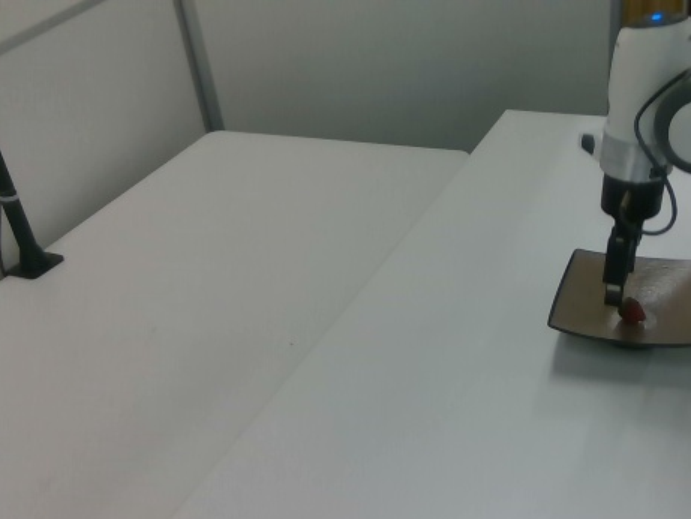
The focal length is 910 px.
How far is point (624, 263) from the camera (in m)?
1.112
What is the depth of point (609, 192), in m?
1.115
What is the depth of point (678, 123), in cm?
93.5
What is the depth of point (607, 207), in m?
1.126
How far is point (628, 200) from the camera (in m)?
1.102
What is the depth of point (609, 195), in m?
1.117
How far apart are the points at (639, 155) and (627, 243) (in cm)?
10.6
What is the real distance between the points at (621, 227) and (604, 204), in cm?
3.5
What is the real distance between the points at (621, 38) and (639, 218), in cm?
21.3
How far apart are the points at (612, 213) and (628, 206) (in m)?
0.025
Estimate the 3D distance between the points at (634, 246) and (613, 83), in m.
0.206
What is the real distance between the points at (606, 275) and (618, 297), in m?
0.046
